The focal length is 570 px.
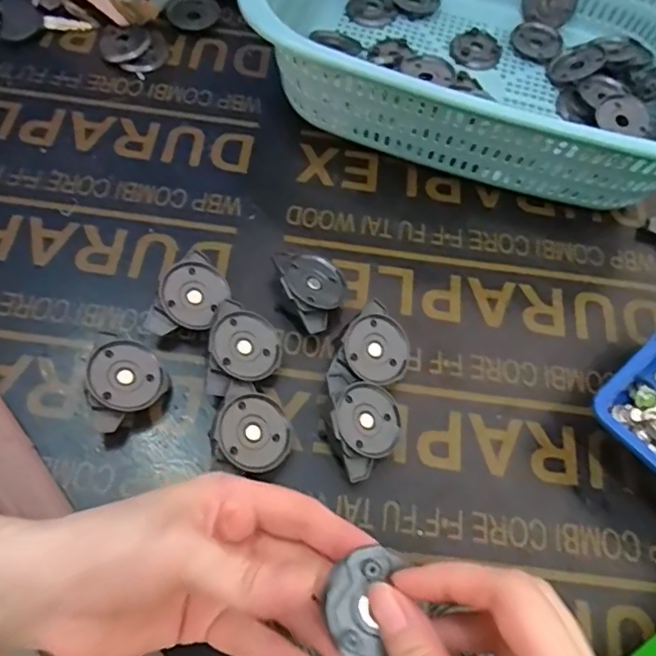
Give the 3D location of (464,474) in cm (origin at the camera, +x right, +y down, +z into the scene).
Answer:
(7.9, 8.6, 33.3)

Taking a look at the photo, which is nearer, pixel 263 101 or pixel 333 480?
pixel 333 480

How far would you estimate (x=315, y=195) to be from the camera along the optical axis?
416 millimetres

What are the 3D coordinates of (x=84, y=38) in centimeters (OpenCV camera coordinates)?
(-19.8, -23.4, 46.2)

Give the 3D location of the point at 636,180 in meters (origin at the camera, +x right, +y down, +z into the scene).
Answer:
(0.197, -0.094, 0.375)

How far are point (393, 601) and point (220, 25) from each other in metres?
0.461

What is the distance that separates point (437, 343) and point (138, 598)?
233 mm

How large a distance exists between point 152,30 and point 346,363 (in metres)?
0.336

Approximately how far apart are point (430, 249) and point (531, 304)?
0.253 ft

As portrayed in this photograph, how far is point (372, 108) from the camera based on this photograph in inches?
14.82

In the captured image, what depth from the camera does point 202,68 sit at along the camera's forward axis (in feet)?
1.503

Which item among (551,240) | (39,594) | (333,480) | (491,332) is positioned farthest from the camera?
(551,240)

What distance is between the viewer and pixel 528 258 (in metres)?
0.406

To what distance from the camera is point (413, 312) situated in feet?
1.237

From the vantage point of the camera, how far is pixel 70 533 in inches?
8.69

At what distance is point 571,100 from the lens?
1.492ft

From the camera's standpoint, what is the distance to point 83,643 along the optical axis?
215mm

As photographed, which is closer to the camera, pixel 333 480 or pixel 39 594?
pixel 39 594

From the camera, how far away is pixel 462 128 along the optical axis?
0.366 metres

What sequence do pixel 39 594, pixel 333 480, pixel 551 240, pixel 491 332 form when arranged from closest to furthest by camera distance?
pixel 39 594 < pixel 333 480 < pixel 491 332 < pixel 551 240

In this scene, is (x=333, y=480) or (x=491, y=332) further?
(x=491, y=332)

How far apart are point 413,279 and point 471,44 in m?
0.228

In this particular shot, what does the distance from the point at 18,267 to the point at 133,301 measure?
8.0 centimetres
